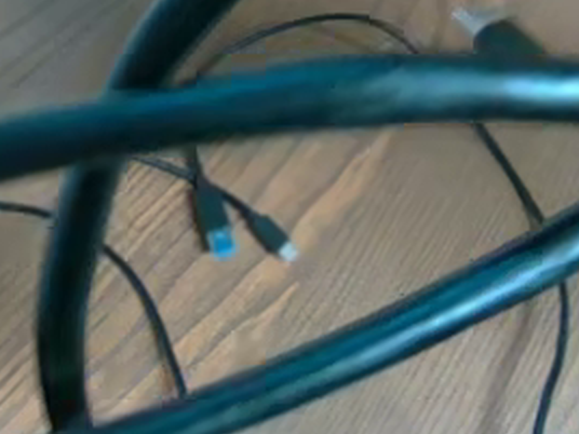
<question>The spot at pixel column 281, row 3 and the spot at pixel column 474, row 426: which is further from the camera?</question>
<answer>spot at pixel column 281, row 3</answer>
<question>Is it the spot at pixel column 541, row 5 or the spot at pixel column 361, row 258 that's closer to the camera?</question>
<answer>spot at pixel column 361, row 258</answer>
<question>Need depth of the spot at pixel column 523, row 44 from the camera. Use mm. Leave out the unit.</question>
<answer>503</answer>
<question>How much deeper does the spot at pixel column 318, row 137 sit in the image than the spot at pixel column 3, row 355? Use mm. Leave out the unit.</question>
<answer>101</answer>
